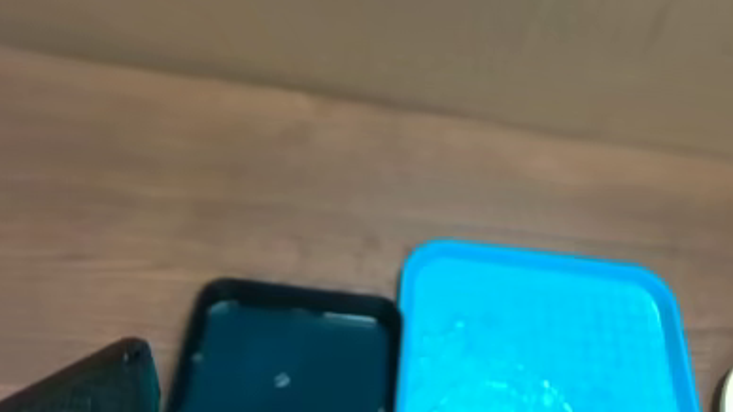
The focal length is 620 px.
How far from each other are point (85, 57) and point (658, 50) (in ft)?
2.160

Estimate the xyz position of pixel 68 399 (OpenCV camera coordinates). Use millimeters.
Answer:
(-35, 23, 82)

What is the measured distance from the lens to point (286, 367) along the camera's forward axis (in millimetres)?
582

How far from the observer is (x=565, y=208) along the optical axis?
71.4cm

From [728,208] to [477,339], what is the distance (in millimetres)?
400

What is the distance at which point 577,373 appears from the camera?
60.4 cm

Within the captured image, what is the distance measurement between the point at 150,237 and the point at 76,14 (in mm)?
259

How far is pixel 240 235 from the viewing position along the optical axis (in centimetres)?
65.6

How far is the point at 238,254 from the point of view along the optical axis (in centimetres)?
64.3

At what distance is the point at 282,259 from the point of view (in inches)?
25.39

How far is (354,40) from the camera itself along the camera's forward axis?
0.675 m

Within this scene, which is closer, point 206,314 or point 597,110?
point 206,314

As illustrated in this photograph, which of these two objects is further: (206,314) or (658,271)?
(658,271)

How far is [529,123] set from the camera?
756 mm

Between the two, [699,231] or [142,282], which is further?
[699,231]

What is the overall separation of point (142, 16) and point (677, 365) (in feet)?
2.209

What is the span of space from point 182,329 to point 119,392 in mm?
526

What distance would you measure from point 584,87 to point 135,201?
51.1 centimetres

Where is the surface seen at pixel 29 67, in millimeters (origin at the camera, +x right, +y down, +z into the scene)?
(-380, -161, 749)

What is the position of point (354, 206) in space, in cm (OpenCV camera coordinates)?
(-1.1, 0.0, 68.7)

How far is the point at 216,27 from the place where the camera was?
682 mm
